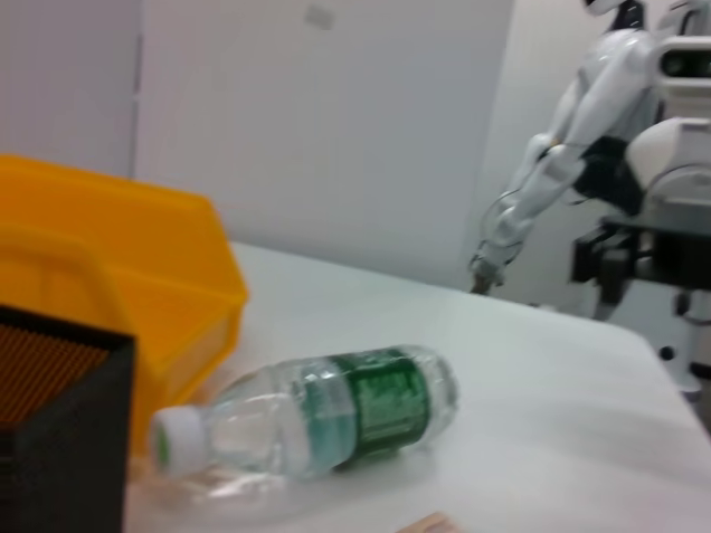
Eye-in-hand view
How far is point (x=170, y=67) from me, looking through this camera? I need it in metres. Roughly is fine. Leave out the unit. 0.78
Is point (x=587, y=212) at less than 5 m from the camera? Yes.
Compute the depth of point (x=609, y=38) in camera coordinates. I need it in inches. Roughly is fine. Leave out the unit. 73
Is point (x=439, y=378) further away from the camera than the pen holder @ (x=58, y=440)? Yes.
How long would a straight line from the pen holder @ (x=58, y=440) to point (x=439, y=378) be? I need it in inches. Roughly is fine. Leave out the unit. 9
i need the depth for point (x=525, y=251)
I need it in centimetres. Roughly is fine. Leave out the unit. 250
